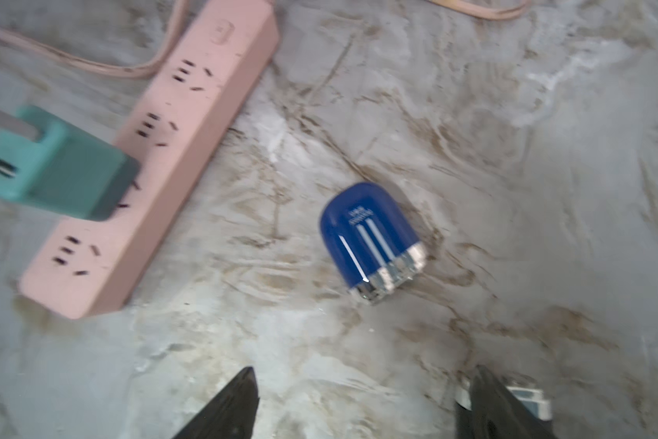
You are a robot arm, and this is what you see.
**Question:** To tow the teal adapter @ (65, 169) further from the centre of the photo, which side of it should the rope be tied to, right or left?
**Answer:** left

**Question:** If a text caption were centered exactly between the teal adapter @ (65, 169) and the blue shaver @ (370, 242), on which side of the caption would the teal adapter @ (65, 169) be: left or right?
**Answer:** left

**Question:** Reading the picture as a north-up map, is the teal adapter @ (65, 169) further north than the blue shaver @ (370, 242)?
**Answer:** yes

